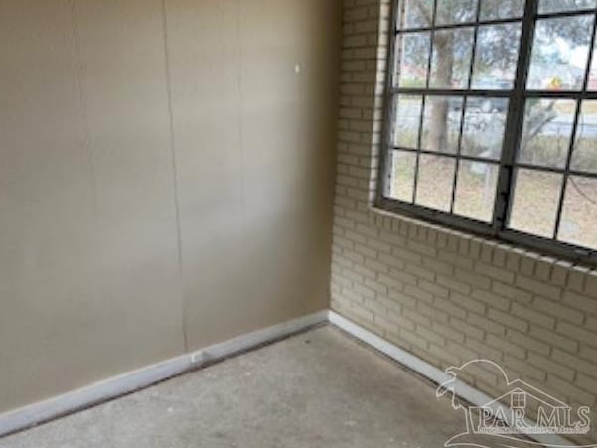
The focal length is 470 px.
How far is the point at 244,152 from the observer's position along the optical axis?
8.65 feet

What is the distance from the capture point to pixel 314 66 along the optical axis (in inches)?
110

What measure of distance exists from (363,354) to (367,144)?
1277 mm

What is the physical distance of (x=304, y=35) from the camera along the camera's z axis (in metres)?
2.70

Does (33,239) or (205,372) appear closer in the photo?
(33,239)

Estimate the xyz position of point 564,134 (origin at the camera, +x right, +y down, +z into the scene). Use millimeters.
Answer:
(1115, -374, 1996)

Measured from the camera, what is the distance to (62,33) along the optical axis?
1.99m

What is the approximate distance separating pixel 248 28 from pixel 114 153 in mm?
959

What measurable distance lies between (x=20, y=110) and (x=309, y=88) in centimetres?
151

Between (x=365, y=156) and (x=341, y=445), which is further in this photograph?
(x=365, y=156)

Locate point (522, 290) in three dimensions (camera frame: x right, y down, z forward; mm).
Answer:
(1019, 302, 2156)

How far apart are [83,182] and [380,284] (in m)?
1.75

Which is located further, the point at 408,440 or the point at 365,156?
the point at 365,156

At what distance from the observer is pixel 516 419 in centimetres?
227

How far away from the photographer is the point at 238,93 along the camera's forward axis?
2.54m

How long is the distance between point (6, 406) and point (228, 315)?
1185 mm

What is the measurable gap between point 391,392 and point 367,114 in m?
1.57

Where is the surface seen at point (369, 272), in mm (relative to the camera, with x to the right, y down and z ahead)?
(440, 304, 2955)

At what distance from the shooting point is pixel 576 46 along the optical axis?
1.92 meters

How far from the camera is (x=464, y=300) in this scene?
2.42 m

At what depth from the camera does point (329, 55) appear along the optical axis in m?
2.82
